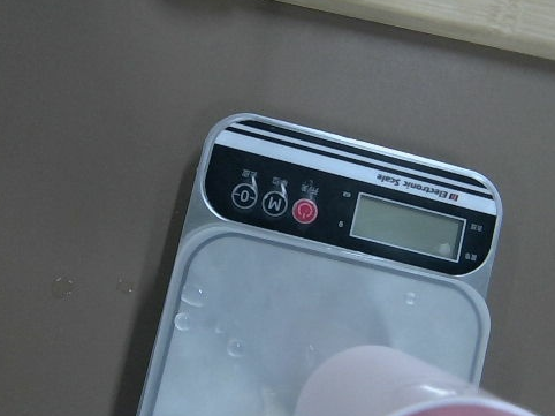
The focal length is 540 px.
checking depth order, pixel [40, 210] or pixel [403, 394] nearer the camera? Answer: pixel [403, 394]
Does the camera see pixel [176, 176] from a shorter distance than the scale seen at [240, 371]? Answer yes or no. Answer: no
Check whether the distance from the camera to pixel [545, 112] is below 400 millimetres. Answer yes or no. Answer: yes
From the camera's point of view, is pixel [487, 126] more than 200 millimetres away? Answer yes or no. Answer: yes
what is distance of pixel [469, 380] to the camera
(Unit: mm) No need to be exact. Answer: 239 millimetres
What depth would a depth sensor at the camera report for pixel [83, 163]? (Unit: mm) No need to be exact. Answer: 260 millimetres
